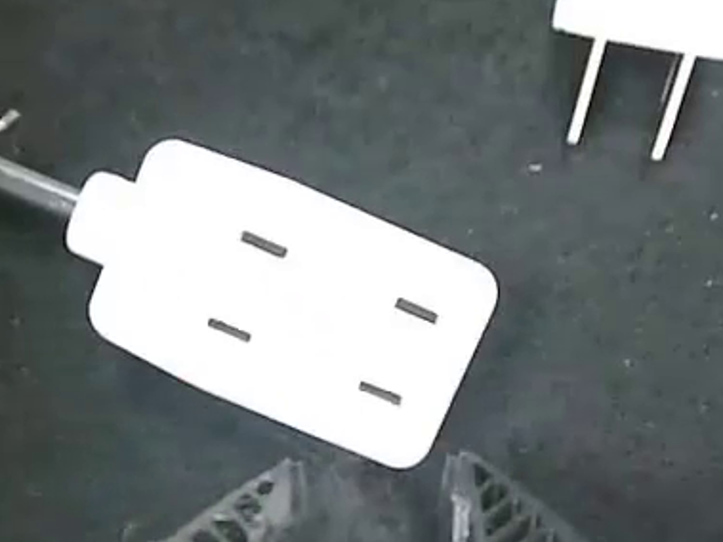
Q: Estimate how far from the lens the loose two-prong plug at (651, 0) is.
A: about 11.4 centimeters
Q: Not the length, the width: how wide is the white outlet block at (287, 325)?
A: about 3.2 centimeters
Q: I'd like the distance from the camera to the white outlet block at (287, 325).
A: about 12.0 centimeters
